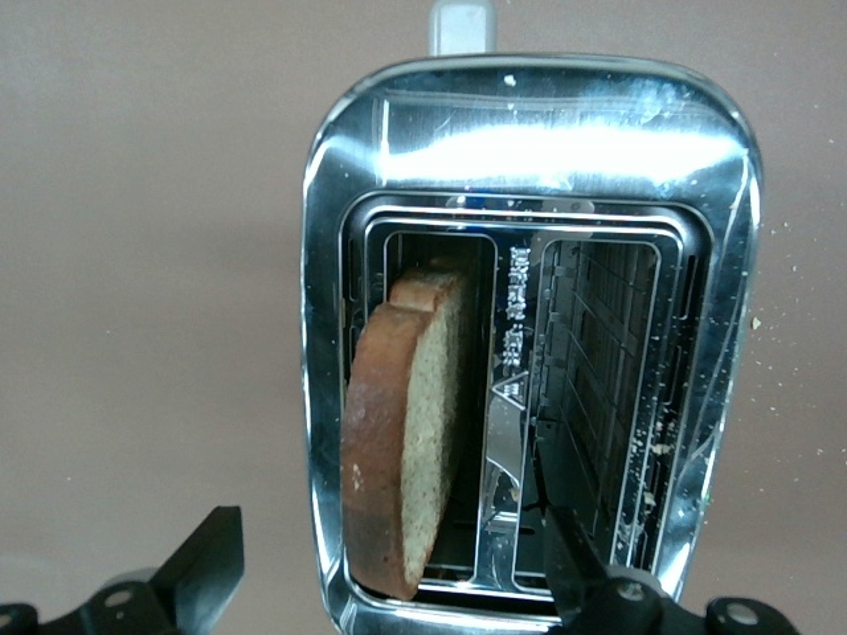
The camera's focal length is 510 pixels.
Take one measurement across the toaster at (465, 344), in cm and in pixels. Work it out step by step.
Real span ≈ 14.7 cm
Edge pixels: (303, 344), (739, 344)
Span in the image = 739 − 303 = 436 px
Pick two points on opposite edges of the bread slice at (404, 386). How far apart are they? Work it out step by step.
Real span ≈ 10.7 cm
Edge pixels: (390, 595), (412, 270)
Span in the image = √((412 − 390)² + (595 − 270)²) = 326 px
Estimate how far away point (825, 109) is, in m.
0.30
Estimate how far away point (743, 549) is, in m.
0.39
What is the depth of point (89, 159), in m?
0.35
